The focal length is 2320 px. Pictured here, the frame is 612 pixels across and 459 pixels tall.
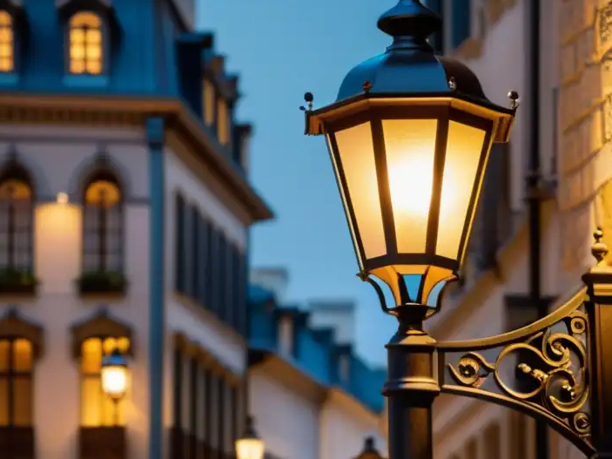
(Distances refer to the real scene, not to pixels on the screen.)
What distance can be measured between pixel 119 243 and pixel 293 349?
2124 centimetres

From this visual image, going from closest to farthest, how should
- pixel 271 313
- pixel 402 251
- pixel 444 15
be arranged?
pixel 402 251 → pixel 444 15 → pixel 271 313

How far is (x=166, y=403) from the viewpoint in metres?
46.3

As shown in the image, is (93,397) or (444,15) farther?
(93,397)

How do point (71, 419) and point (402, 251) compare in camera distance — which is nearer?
point (402, 251)

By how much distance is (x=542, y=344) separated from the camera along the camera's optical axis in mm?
7690

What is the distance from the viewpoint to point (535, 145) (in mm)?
15483

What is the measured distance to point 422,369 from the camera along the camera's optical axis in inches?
278

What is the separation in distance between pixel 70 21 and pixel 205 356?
8.83m

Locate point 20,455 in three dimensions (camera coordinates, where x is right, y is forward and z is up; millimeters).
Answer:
(-5494, 44764, -4355)

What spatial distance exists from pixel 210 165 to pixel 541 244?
3667 centimetres

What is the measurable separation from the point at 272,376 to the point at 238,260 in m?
6.79

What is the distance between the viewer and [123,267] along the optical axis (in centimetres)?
4628

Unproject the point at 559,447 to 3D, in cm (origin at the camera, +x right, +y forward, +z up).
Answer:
(129, 1178, -111)

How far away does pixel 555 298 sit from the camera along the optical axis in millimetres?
14017

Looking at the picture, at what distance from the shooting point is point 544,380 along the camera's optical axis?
756 centimetres

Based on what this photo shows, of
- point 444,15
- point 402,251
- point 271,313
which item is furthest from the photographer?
point 271,313

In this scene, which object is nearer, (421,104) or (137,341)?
(421,104)

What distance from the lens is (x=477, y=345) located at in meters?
7.48

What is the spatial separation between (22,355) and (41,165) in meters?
3.79

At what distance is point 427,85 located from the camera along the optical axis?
7134mm

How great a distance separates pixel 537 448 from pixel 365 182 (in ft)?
23.7

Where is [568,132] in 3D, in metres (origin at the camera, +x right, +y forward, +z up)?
(1.12, 9.91, 0.41)
